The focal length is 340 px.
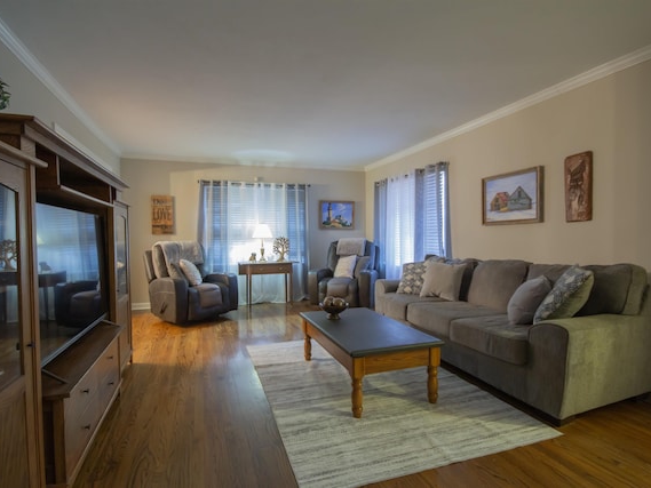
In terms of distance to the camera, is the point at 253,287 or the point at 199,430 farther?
the point at 253,287

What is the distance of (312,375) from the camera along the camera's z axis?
2647 mm

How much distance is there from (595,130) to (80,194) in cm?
359

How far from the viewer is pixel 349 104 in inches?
124

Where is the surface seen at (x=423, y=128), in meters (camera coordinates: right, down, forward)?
(1.14, -1.35, 3.96)

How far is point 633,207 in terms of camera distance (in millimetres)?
2498

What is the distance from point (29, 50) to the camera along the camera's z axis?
2.12 meters

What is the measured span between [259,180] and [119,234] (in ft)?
10.3

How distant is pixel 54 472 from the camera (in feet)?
4.52

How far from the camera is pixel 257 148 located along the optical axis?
466 cm

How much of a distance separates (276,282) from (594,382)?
4.29 m

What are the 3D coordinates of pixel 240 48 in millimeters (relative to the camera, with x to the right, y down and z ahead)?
(-557, -1281, 2181)

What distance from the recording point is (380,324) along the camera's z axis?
2568mm

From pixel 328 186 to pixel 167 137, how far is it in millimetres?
2733

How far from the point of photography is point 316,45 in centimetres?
217

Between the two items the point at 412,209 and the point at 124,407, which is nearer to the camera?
the point at 124,407

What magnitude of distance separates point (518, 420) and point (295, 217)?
4250 mm

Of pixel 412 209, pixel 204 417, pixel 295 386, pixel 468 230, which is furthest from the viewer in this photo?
pixel 412 209

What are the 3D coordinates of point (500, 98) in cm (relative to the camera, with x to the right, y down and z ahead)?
(160, -133, 315)

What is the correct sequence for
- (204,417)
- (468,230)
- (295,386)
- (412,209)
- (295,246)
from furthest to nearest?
(295,246)
(412,209)
(468,230)
(295,386)
(204,417)

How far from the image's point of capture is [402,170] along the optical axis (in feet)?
16.7

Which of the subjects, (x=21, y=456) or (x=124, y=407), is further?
(x=124, y=407)

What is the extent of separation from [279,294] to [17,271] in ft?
14.9
